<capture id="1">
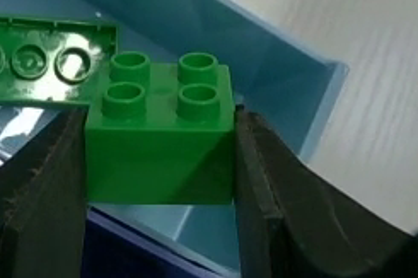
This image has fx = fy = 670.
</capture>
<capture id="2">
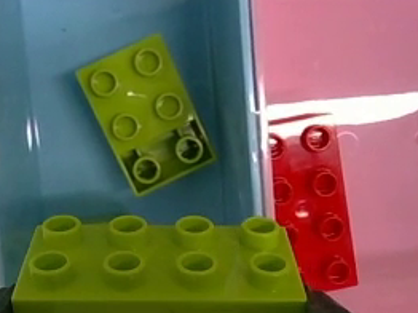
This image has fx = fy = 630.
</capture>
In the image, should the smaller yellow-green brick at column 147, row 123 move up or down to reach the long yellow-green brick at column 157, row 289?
down
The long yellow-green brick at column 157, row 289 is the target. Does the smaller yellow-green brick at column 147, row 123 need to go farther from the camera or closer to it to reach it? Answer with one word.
closer
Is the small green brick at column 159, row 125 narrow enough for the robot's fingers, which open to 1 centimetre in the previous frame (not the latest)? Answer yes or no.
no
